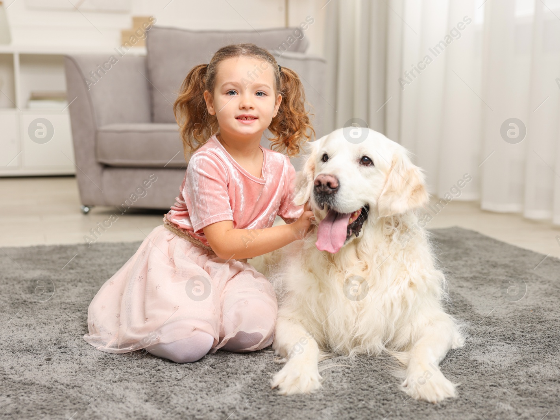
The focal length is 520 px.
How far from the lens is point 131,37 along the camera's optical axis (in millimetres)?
5812

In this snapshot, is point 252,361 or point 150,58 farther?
point 150,58

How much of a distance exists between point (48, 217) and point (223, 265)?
2.35 m

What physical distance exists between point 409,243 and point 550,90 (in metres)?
2.06

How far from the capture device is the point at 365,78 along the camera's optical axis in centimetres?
473

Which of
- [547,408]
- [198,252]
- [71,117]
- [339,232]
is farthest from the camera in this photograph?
[71,117]

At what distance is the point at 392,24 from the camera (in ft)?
13.6

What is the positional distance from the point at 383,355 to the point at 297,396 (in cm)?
32

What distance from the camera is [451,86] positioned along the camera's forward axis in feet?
12.3

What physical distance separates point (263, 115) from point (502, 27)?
240 centimetres

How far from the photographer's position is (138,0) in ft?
19.2

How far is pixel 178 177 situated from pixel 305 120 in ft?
5.50

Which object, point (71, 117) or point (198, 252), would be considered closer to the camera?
point (198, 252)

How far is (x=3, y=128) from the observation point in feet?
17.1

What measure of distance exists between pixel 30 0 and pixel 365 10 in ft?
11.8

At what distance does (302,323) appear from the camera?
1374 millimetres

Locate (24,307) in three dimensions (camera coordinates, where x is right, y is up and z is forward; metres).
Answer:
(-0.83, -0.32, 1.68)

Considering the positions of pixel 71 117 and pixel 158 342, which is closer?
pixel 158 342

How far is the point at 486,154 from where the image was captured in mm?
3372

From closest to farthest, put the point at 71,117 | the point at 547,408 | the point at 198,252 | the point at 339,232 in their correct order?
the point at 547,408
the point at 339,232
the point at 198,252
the point at 71,117

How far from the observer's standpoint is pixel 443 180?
383cm

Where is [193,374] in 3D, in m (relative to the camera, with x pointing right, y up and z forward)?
(-0.20, -0.38, 1.22)

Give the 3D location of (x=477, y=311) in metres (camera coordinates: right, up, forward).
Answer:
(0.64, -0.32, 1.68)
